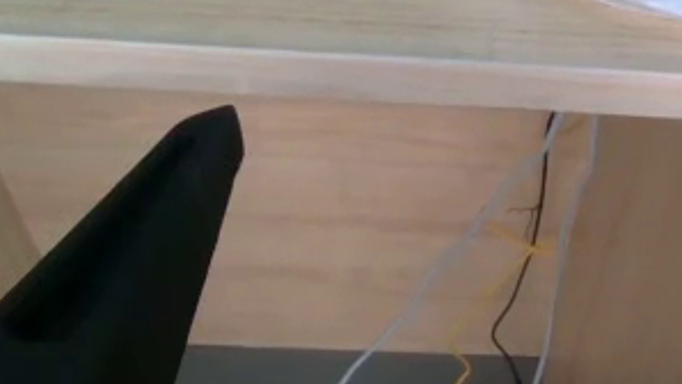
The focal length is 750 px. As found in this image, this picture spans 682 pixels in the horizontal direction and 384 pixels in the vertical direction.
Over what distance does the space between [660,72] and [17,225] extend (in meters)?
0.972

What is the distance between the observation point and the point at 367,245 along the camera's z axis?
103.4 centimetres

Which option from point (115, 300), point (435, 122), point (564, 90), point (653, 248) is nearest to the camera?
point (115, 300)

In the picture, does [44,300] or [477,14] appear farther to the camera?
[477,14]

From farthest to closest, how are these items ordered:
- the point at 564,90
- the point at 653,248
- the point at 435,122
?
1. the point at 435,122
2. the point at 653,248
3. the point at 564,90

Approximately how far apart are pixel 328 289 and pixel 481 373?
10.76 inches

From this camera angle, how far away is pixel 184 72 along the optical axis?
251mm

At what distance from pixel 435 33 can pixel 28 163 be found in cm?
84.2

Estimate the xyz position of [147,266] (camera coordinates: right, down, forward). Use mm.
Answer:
(-23, 9, 98)

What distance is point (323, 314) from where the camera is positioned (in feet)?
3.815

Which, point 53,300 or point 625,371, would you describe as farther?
point 625,371

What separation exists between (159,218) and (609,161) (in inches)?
27.93

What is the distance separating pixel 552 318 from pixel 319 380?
374 millimetres

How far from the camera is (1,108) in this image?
93.0cm

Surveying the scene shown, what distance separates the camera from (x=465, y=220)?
97.2cm

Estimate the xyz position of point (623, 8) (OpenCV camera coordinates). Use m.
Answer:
(0.100, -0.065, 0.251)

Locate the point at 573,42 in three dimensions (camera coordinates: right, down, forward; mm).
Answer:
(77, -49, 239)

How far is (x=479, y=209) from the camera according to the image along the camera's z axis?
94.8 cm

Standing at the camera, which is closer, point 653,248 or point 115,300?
point 115,300

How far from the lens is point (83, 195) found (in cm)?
102.4

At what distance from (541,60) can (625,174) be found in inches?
19.78

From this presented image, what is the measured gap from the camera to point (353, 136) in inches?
35.31

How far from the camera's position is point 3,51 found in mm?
257
